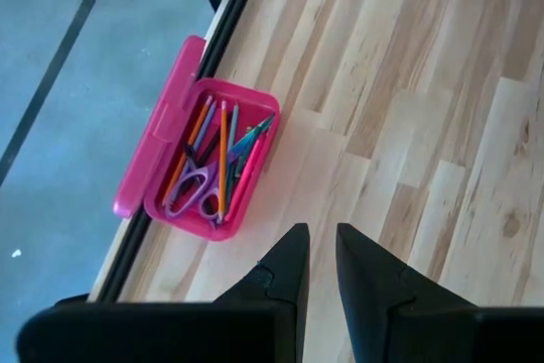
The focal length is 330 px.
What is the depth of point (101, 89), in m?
1.536
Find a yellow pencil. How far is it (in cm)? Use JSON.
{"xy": [224, 119], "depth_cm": 48.5}
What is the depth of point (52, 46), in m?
1.628
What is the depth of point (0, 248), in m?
1.429
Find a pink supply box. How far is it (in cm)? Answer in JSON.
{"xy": [180, 102], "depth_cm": 35.5}
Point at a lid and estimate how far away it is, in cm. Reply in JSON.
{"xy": [163, 130], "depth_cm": 33.7}
